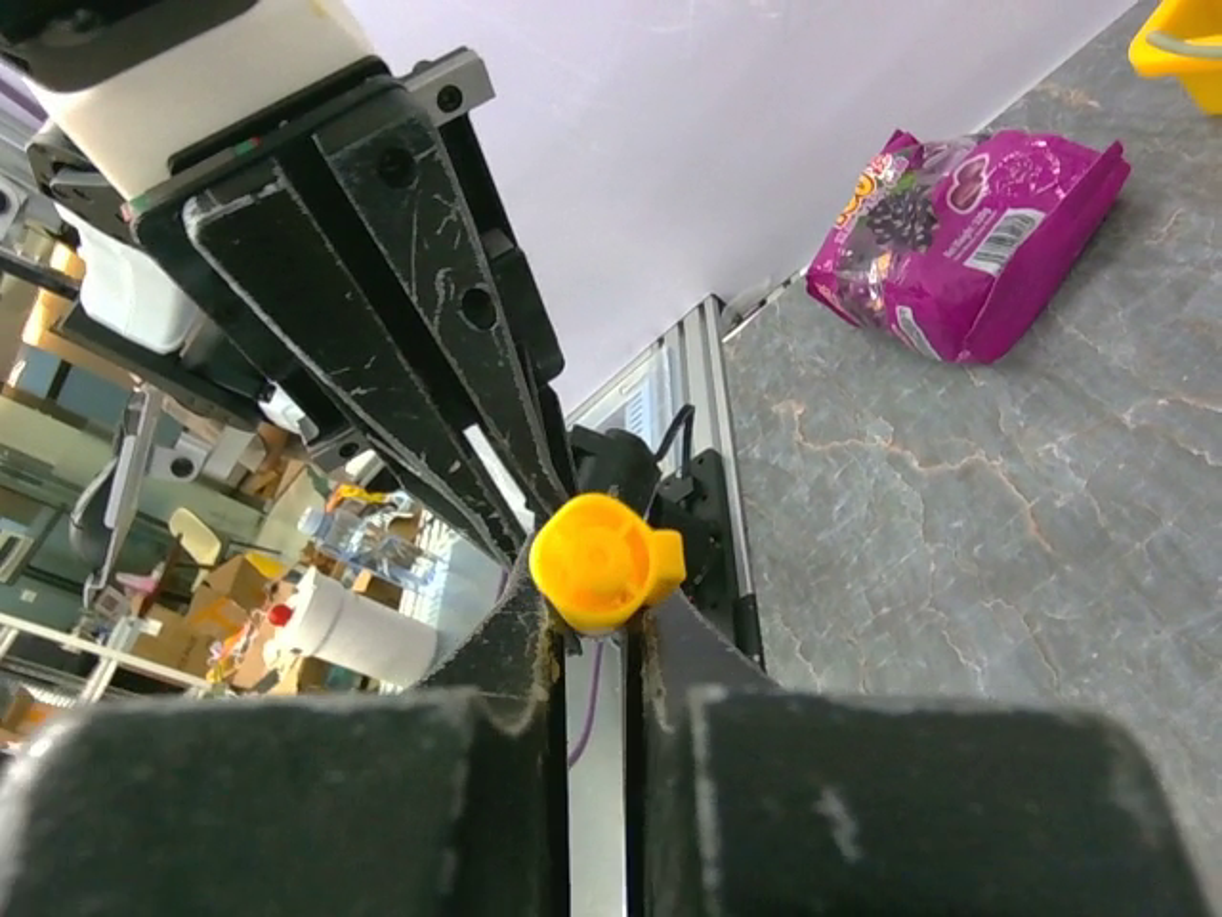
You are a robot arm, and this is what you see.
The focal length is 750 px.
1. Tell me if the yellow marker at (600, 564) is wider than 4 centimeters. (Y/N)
N
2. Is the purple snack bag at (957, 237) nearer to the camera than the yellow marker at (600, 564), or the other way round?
the yellow marker
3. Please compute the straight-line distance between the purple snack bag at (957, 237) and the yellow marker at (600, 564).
43.0 centimeters
